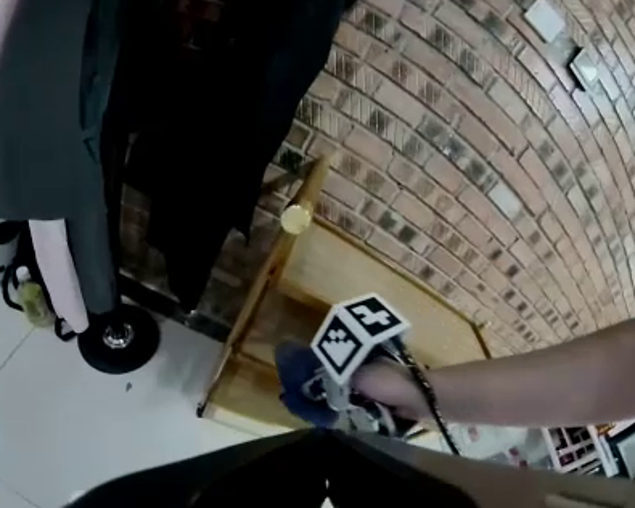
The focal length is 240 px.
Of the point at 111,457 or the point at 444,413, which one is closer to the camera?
the point at 444,413

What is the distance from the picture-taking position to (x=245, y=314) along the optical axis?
1.366 feet

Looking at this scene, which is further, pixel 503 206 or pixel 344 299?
pixel 503 206

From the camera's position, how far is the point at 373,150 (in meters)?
0.571

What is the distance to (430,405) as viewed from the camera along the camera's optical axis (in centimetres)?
19.9

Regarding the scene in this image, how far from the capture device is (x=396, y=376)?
228 mm

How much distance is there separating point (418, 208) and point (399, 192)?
68 mm

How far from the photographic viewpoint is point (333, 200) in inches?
25.15

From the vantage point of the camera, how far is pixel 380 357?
0.255m

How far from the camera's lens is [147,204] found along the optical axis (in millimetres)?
678

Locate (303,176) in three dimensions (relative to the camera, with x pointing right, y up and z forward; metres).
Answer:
(-0.036, 0.196, 0.616)

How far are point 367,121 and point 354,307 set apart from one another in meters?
0.469

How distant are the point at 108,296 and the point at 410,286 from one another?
2.658ft

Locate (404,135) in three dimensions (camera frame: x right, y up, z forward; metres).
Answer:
(0.197, 0.281, 0.547)

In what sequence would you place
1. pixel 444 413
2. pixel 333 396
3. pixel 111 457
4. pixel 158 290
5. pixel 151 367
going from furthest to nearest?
pixel 158 290, pixel 151 367, pixel 111 457, pixel 333 396, pixel 444 413

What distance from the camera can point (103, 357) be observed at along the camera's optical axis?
620 millimetres

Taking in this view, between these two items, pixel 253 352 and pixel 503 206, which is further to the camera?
pixel 503 206

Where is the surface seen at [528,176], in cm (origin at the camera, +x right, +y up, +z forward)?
(54.6, 23.5, 53.3)

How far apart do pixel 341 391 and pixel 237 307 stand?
27.09 inches

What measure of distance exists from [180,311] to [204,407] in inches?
15.67

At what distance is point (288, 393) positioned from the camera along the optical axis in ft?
1.058

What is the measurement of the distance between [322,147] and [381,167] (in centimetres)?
14.9

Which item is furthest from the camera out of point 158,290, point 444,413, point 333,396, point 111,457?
point 158,290
